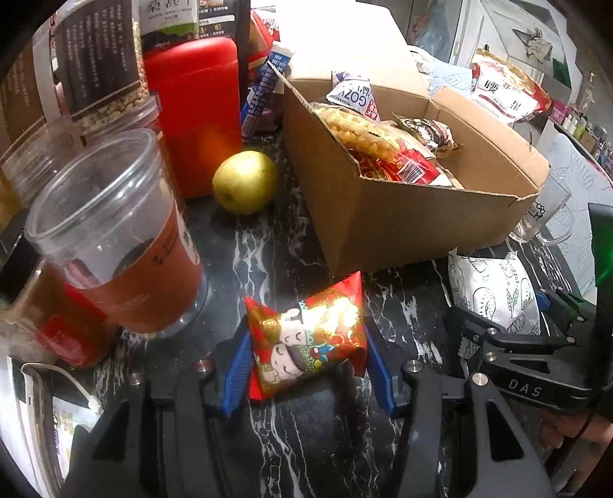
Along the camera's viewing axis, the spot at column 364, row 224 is 5 inches out.
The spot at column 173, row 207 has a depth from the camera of 4 inches.
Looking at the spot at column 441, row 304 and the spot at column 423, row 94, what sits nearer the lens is the spot at column 441, row 304.
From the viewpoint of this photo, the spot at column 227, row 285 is 6 inches away.
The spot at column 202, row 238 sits 7 inches from the camera.
